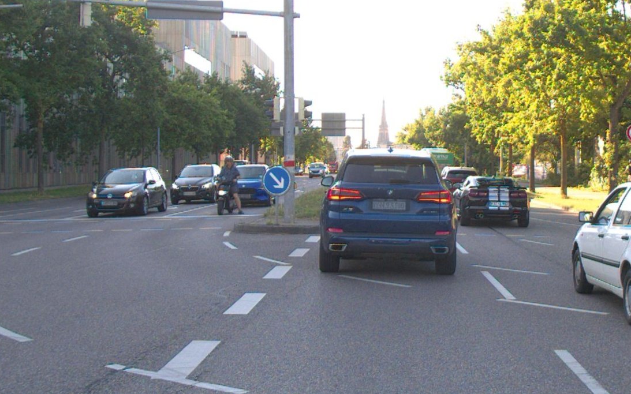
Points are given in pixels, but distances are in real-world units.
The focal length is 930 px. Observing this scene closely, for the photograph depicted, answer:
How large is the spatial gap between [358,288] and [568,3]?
2801 cm

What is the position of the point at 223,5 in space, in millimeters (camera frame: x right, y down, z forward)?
(-2425, -4798, 24644)

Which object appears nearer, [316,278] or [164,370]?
[164,370]

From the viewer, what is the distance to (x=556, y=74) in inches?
1386

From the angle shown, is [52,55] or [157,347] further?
[52,55]

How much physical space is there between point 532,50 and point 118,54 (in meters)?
26.5

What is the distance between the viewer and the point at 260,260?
49.8ft

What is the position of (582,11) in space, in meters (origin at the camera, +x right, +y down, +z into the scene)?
(9.91, -6.60, 33.78)

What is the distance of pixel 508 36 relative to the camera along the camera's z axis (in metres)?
44.8

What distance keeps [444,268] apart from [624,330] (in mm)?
4118

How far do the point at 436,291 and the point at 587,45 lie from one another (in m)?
24.1

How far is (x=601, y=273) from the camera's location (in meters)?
10.6

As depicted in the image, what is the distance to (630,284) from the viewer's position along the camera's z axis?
934cm

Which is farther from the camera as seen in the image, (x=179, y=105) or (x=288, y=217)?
(x=179, y=105)

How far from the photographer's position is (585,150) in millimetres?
69286

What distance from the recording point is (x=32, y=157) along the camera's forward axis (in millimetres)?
55651

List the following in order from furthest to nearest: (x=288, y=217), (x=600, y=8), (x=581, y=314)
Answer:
(x=600, y=8)
(x=288, y=217)
(x=581, y=314)

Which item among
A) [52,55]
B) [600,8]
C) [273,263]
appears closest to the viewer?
[273,263]

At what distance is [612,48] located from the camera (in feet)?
111

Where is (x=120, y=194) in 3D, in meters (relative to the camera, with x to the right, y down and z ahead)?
(-5.90, -0.10, 29.12)

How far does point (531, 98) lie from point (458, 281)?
3260cm

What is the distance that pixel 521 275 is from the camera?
44.2 ft

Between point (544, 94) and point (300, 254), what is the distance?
2541 centimetres
